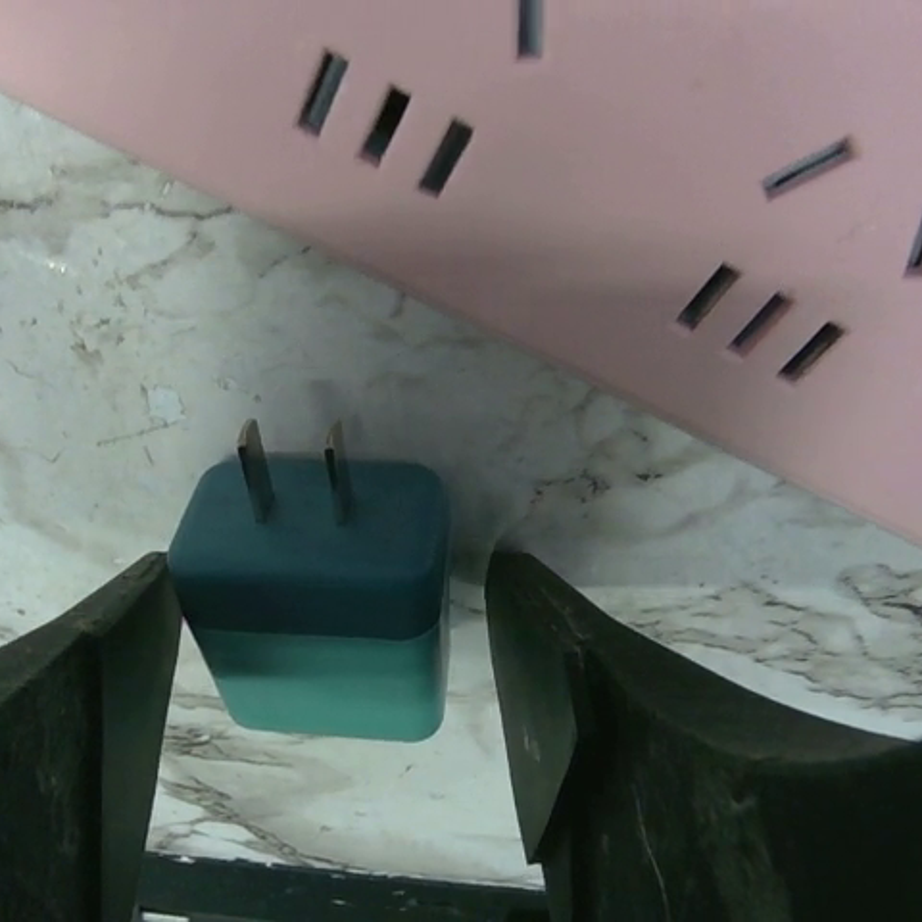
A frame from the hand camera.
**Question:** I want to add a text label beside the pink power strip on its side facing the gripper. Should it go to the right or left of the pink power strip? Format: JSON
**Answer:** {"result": "left"}

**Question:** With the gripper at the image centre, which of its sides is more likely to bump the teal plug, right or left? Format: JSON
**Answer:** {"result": "left"}

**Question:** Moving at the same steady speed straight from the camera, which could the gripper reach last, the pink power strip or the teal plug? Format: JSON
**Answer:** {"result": "the teal plug"}

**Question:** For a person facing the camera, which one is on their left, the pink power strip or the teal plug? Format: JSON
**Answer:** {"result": "the pink power strip"}

